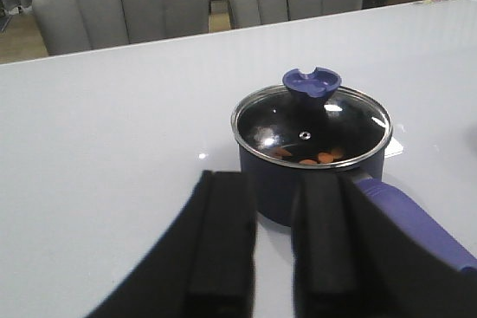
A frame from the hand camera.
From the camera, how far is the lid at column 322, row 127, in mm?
Looks like 434mm.

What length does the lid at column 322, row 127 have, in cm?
About 16.8cm.

